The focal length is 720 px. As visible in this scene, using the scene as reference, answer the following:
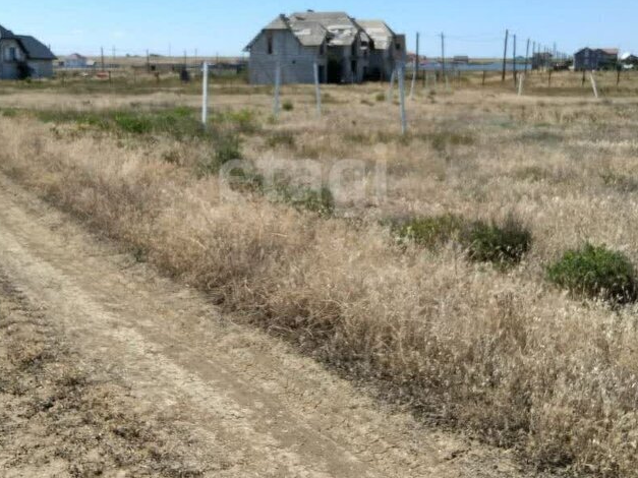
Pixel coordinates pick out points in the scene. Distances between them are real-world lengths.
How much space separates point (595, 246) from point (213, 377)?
14.7ft

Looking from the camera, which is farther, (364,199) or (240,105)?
(240,105)

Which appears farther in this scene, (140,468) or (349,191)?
(349,191)

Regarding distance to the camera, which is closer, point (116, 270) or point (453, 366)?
point (453, 366)

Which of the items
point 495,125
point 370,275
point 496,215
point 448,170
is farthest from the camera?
point 495,125

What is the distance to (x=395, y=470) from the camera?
3885 mm

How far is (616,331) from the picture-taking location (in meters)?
5.14

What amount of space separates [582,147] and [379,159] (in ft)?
17.4

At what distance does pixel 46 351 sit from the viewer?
5337 mm

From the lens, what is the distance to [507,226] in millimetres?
8499

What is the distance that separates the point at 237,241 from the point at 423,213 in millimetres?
3533

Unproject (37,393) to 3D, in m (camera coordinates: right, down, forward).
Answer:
(-1.82, 0.99, 4.65)

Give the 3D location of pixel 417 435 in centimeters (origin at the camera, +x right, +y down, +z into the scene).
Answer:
(57, 114, 424)

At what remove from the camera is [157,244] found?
25.9 feet

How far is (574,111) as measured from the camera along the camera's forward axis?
98.2ft

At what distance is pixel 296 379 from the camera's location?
4973 mm

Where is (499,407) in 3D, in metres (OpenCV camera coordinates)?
(1.07, 1.00, 4.34)

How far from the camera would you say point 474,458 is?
4.00 metres

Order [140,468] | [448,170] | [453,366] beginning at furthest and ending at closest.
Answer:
[448,170] > [453,366] > [140,468]

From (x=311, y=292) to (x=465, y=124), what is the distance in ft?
64.8

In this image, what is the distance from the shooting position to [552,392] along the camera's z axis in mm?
4418

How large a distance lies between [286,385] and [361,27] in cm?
7391

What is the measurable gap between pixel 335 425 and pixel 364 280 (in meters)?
1.80
